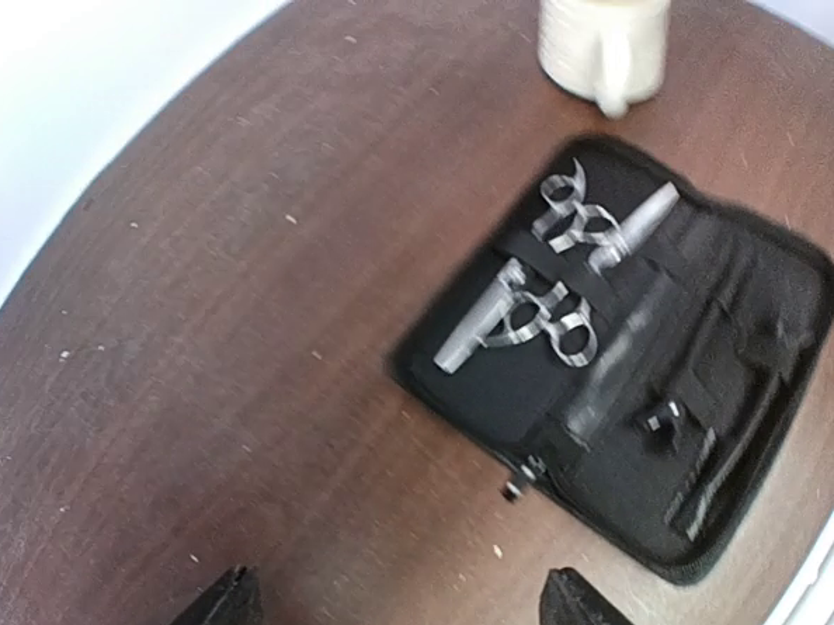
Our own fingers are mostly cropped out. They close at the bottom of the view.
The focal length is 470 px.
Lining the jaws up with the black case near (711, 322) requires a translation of 0.174 meters to the right and 0.009 meters up.
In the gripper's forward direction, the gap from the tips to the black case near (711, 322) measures 0.151 meters.
